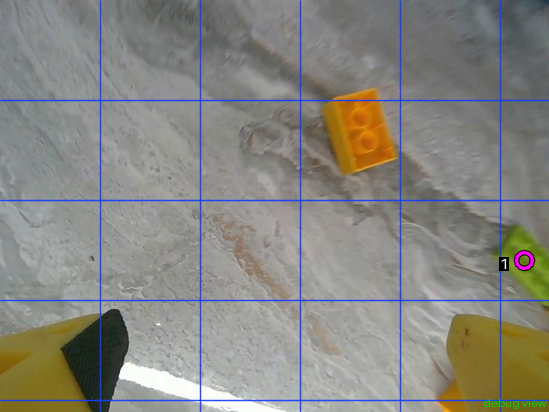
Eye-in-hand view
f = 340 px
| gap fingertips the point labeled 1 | 9.9 inches. |
